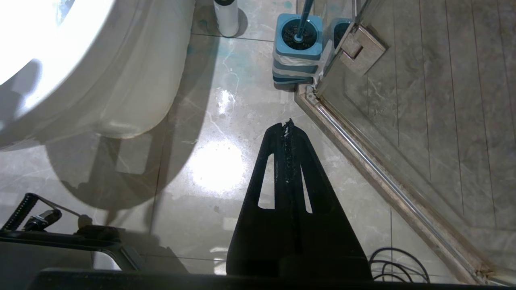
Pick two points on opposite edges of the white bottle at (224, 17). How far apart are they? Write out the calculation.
Physical span ≈ 5.6 cm
Edges: (216, 18), (238, 17)
Span in the image = √((238 − 216)² + (18 − 17)²) = 22 px
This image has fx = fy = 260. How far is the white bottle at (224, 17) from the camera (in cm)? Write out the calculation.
Depth = focal length × physical span ÷ span in the image = 260 × 5.6 ÷ 22 = 66.2 cm
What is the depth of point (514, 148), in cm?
32.7
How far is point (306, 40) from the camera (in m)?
0.545
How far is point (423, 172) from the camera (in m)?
0.497
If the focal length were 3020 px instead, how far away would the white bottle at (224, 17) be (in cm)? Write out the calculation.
Depth = focal length × physical span ÷ span in the image = 3020 × 5.6 ÷ 22 = 768.7 cm
